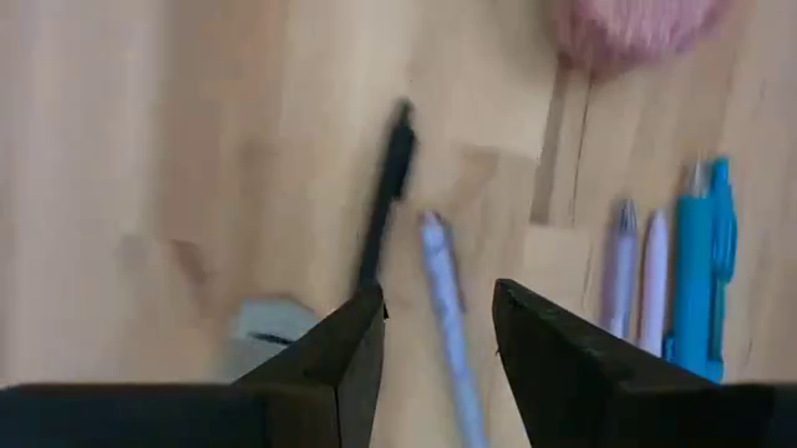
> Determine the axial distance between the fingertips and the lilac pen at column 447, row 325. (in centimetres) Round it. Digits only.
6
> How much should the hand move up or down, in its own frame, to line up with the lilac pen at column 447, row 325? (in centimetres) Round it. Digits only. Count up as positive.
-5
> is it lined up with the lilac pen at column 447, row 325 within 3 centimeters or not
no
